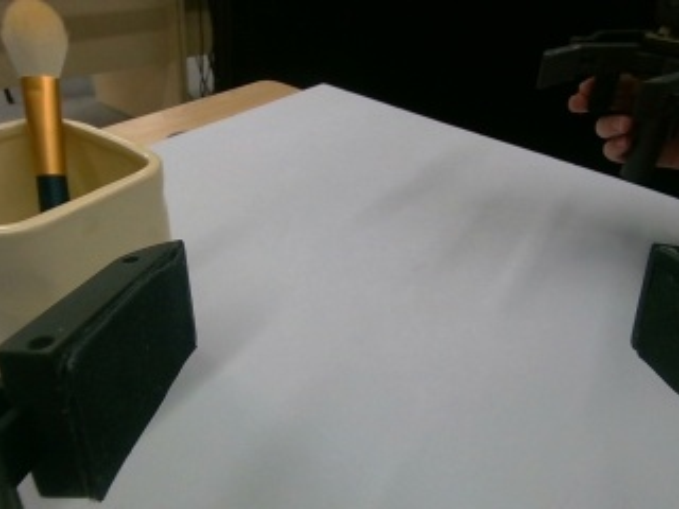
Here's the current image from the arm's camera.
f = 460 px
Compute the depth of the brush near 41,100 in camera coordinates. Use inches. Leave out the unit. If something is missing from the image, reply 'NOT_FOUND'.
8.7
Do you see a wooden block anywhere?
No.
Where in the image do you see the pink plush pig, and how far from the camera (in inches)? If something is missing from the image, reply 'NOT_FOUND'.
NOT_FOUND
